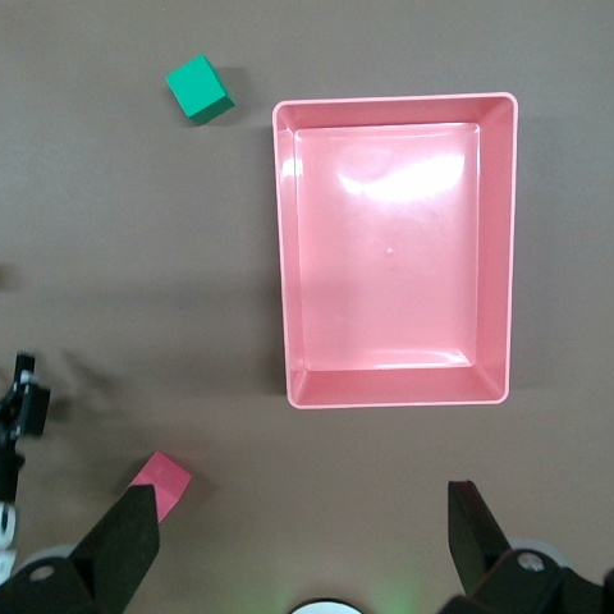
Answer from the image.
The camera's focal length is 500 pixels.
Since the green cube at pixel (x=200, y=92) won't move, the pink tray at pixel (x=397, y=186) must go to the left in the image to meet it.
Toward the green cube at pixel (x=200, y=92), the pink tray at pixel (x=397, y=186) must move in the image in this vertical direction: up.
